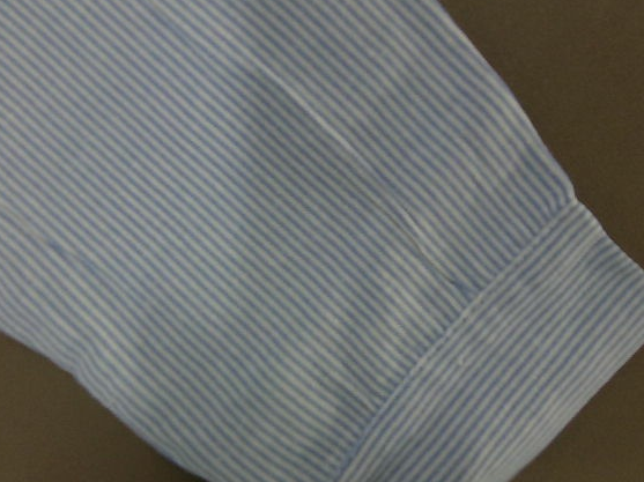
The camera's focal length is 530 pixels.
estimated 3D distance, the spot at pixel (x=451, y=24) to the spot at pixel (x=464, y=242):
5.5 centimeters.
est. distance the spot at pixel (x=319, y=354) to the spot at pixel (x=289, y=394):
1.3 centimeters.
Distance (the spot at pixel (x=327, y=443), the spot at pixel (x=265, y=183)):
7.1 centimeters.
